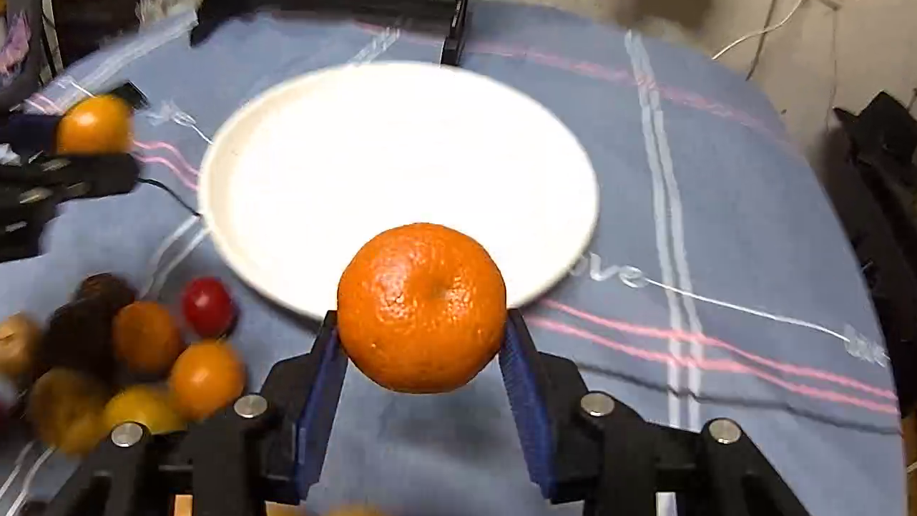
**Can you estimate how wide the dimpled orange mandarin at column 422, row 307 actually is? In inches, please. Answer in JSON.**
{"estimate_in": 1.7}

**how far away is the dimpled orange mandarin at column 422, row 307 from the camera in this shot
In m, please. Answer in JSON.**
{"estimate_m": 0.100}

